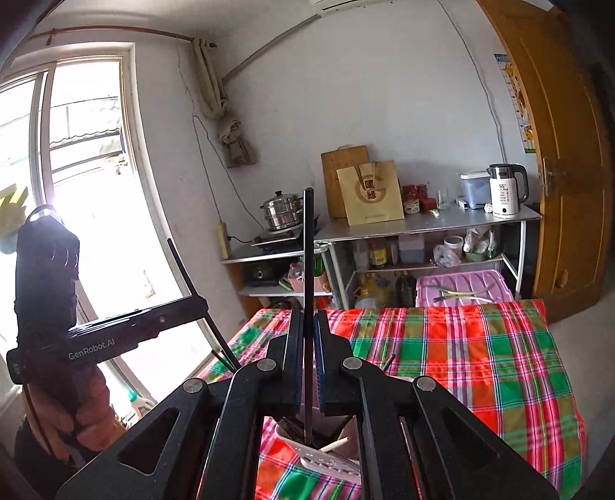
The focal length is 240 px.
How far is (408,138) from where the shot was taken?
1212 millimetres

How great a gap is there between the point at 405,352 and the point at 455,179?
125.7 cm

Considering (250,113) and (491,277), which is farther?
(250,113)

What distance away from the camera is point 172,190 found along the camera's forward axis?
1.187 m

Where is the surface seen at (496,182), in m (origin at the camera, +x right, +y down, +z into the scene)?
(0.853, -0.341, 0.763)

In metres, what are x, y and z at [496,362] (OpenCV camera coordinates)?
(0.341, 0.187, 0.287)

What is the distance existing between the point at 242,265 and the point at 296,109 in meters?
1.164

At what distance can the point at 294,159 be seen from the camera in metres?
1.555

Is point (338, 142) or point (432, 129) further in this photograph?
point (338, 142)

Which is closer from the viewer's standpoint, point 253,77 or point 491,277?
point 491,277

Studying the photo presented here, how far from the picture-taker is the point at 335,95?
1262 millimetres

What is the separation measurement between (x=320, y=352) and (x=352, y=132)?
1.527 meters

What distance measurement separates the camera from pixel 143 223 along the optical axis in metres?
1.192

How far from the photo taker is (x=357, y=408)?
0.065 m

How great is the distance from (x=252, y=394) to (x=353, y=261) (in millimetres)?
1494

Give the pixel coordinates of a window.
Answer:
[77,192]

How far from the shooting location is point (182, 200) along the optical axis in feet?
4.098

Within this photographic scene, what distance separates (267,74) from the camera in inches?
52.29

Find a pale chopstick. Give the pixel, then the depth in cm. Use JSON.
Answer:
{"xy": [336, 445], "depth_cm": 16.7}
